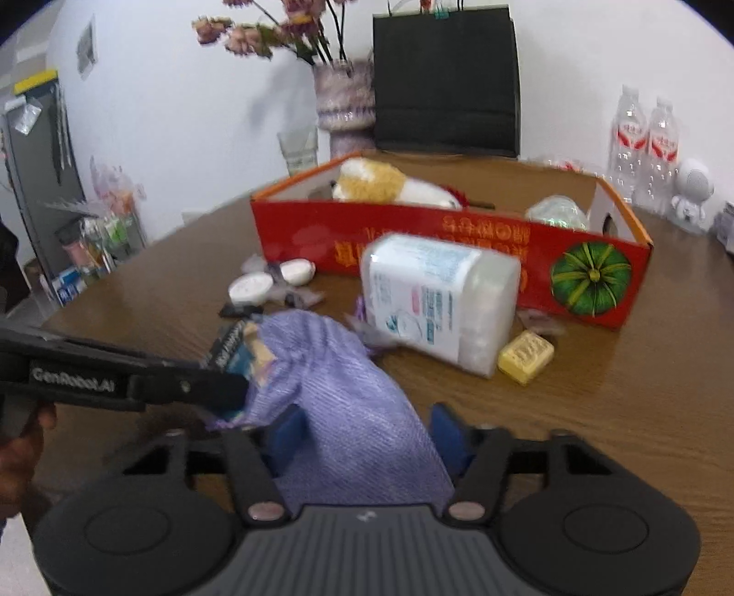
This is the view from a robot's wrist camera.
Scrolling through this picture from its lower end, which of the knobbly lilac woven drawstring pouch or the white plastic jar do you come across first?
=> The knobbly lilac woven drawstring pouch
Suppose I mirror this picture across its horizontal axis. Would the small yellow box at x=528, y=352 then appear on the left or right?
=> Right
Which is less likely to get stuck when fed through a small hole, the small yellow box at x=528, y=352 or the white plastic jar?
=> The small yellow box
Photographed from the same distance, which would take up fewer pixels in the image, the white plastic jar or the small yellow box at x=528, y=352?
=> The small yellow box
